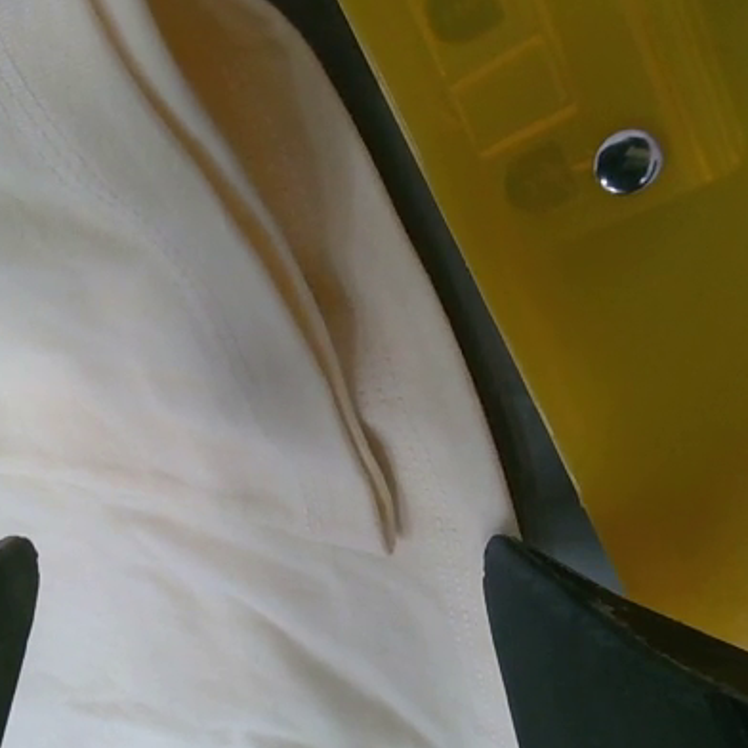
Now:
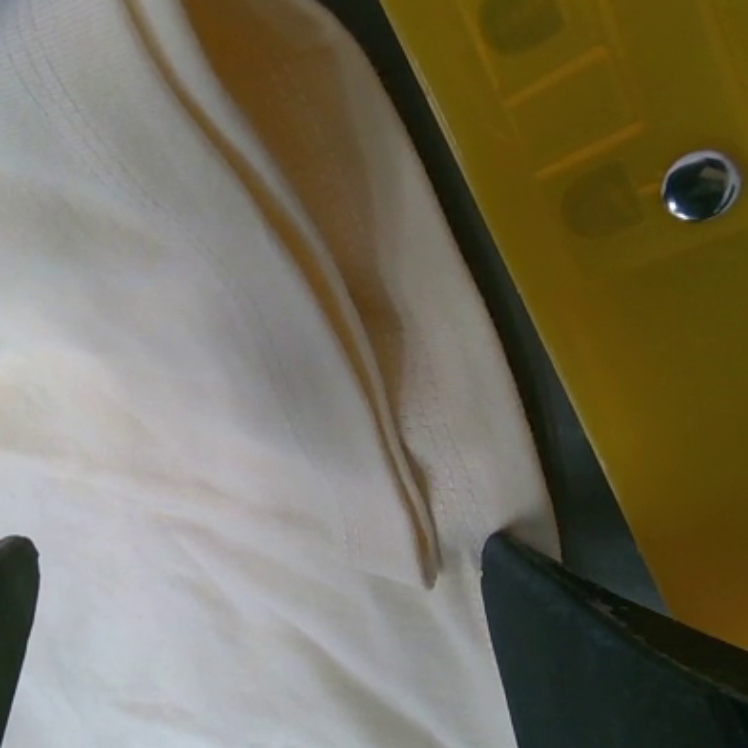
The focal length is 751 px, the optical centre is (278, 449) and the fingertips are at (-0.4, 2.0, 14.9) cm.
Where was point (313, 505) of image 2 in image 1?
[274, 484]
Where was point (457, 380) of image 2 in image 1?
[409, 355]
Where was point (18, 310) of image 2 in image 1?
out of view
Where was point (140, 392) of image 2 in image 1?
[97, 384]
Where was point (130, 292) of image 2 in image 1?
[85, 289]
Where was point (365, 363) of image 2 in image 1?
[322, 344]
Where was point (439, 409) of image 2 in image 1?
[395, 383]
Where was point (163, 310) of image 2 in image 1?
[122, 299]
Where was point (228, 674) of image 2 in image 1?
[188, 664]
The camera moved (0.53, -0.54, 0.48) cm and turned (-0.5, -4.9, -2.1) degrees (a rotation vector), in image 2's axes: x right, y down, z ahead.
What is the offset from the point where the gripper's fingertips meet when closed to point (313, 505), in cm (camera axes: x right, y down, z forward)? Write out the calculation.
Same point in image 1: (274, 484)
Lens distortion: small
With the camera's turn undone = (274, 484) rotated by (0.5, 4.9, 2.1) degrees = (337, 479)
Shift in y = 479 − 505 = -26 px
Pixels from centre = 479 − 449 = 30 px
Depth = (focal length × move down − pixels from centre × move ahead) ÷ shift = (751 × (-0.54) − 30 × 0.48) ÷ (-26) = (-405.54 − 14.4) ÷ (-26) = -419.94 ÷ (-26) = 16.2 cm
Right of the camera = (x − centre x) × depth ÷ focal length = (313 − 278) × 16.2 ÷ 751 = 0.8 cm
Down from the camera = (y − centre y) × depth ÷ focal length = (505 − 449) × 16.2 ÷ 751 = 1.2 cm
Offset = (right, down, depth) − fingertips = (0.8, 1.2, 16.2) − (-0.4, 2.0, 14.9) = (1.2, -0.8, 1.3) cm
Between the fingers? maybe
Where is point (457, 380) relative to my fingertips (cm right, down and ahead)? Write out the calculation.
Same point in image 1: (409, 355)
Lens distortion: small
With the camera's turn undone = (409, 355) rotated by (0.5, 4.9, 2.1) degrees = (480, 353)
Shift in y = 353 − 380 = -27 px
Pixels from centre = 353 − 449 = -96 px
Depth = (focal length × move down − pixels from centre × move ahead) ÷ shift = (751 × (-0.54) − (-96) × 0.48) ÷ (-27) = (-405.54 − (-46.08)) ÷ (-27) = -359.46 ÷ (-27) = 13.3 cm
Right of the camera = (x − centre x) × depth ÷ focal length = (457 − 278) × 13.3 ÷ 751 = 3.2 cm
Down from the camera = (y − centre y) × depth ÷ focal length = (380 − 449) × 13.3 ÷ 751 = -1.2 cm
Offset = (right, down, depth) − fingertips = (3.2, -1.2, 13.3) − (-0.4, 2.0, 14.9) = (3.6, -3.2, -1.6) cm
Between the fingers? no
